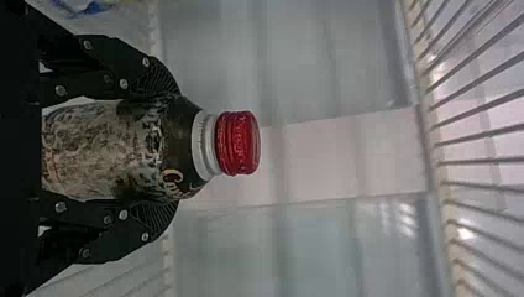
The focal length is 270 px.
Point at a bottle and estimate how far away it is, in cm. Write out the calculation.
Position in the image: (142, 150)
Opposite edges: (151, 99), (151, 198)
Size in pixels = 198 - 99 = 99 px
Actual size ≈ 5.7 cm
Depth = focal length × actual size / size in pixels = 270 × 5.7 / 99 = 15.5 cm
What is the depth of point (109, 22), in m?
0.25
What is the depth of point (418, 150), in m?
0.26
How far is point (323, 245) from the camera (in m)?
0.29
